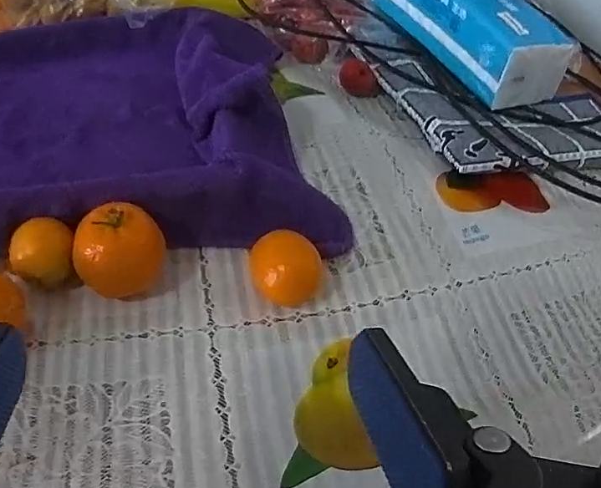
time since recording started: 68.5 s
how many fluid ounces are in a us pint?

16 fluid ounces

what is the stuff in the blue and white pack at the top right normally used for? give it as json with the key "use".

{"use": "wiping hands, faces or small spills"}

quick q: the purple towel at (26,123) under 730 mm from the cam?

Yes.

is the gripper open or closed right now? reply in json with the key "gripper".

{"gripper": "open"}

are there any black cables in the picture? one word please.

yes

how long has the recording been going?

it's been going for 68.5 seconds.

